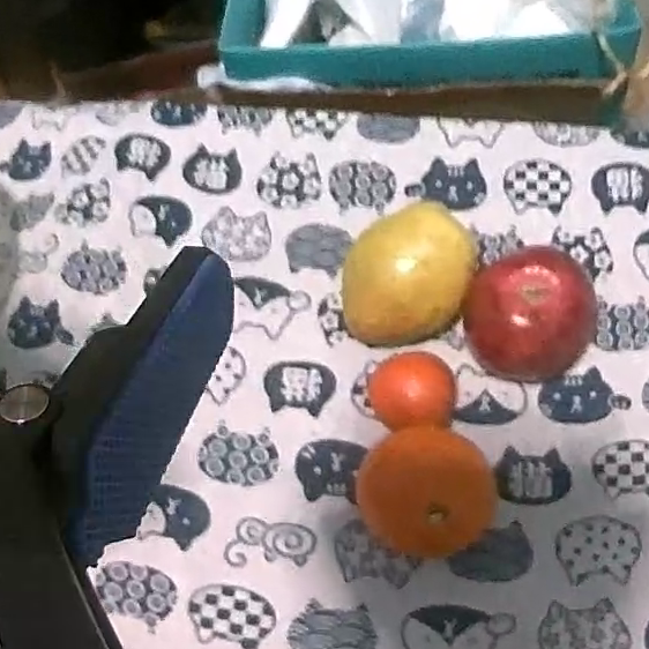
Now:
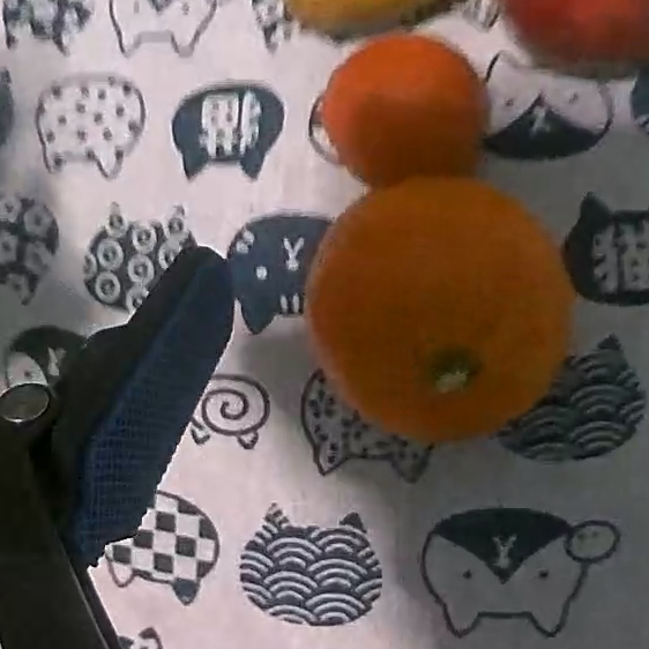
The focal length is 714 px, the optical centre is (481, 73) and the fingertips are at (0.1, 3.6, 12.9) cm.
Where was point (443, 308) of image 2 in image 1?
[436, 478]
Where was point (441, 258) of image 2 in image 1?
[434, 462]
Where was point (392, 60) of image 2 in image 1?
[405, 362]
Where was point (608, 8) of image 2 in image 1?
[526, 350]
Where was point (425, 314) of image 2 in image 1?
[426, 480]
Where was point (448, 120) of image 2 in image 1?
[434, 397]
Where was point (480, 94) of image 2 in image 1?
[453, 385]
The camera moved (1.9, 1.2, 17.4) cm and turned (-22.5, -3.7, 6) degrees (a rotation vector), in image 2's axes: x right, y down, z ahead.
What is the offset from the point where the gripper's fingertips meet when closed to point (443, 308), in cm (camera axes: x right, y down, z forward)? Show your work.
Same point in image 1: (436, 478)
Lens distortion: too large to triangulate
Depth by eye ~ 14.2 cm
Right of the camera ~ -0.8 cm
Down from the camera ~ 4.9 cm
Offset = (right, down, depth) - fingertips = (-0.8, 4.9, 14.2) - (0.1, 3.6, 12.9) = (-0.9, 1.3, 1.3) cm
Between the fingers? maybe
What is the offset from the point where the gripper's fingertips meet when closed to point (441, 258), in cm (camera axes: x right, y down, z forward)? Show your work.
Same point in image 1: (434, 462)
Lens distortion: too large to triangulate
Depth by eye ~ 14.7 cm
Right of the camera = (x - centre x) * depth / focal length = (441 - 481) * 14.7 / 714 = -0.8 cm
Down from the camera = (y - centre y) * depth / focal length = (258 - 73) * 14.7 / 714 = 3.8 cm
Offset = (right, down, depth) - fingertips = (-0.8, 3.8, 14.7) - (0.1, 3.6, 12.9) = (-0.9, 0.2, 1.8) cm
Between the fingers? no
